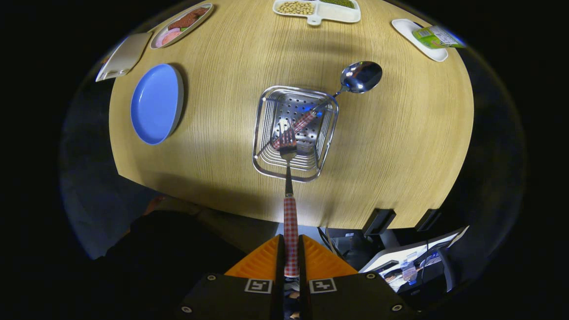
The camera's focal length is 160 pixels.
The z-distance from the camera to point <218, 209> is 35.0 cm.
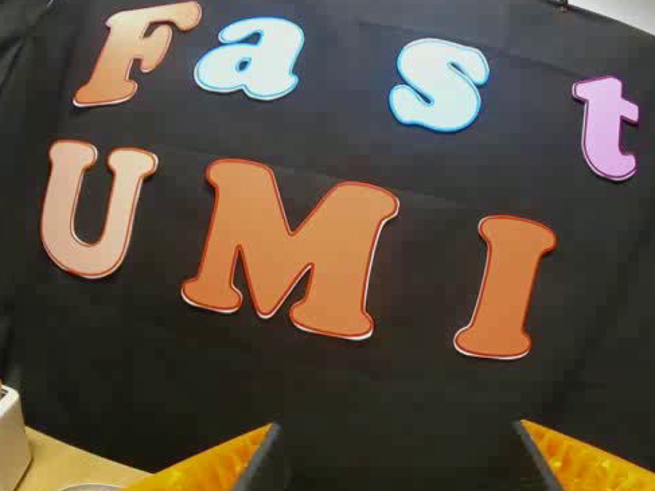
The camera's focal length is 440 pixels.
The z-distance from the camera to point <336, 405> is 72.2 cm.
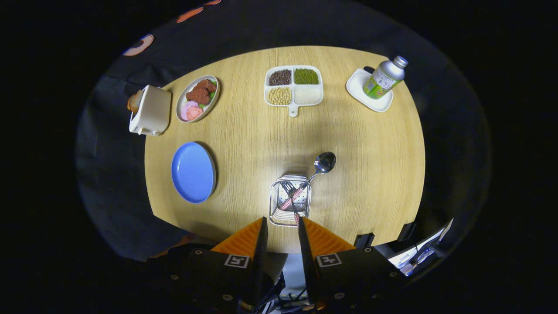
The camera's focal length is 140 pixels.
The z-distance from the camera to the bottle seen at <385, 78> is 17.9 cm.
